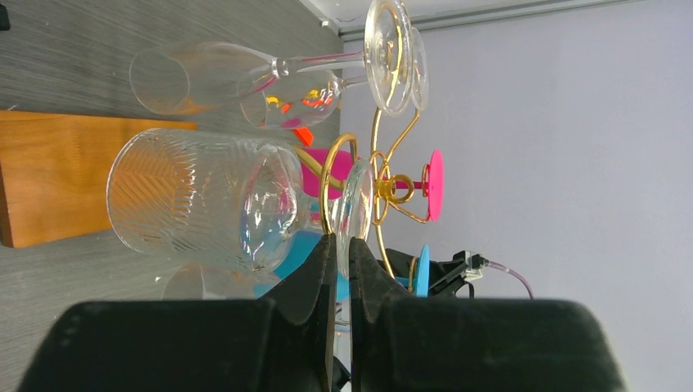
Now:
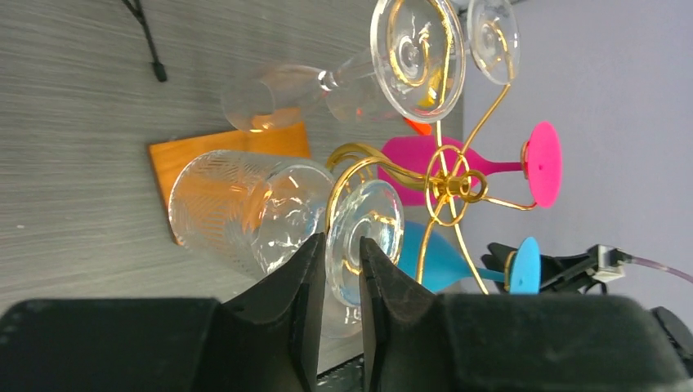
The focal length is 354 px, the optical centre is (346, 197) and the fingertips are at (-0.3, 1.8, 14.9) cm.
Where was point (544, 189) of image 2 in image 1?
[434, 206]
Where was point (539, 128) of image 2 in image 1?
[434, 154]
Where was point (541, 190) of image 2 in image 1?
[433, 207]
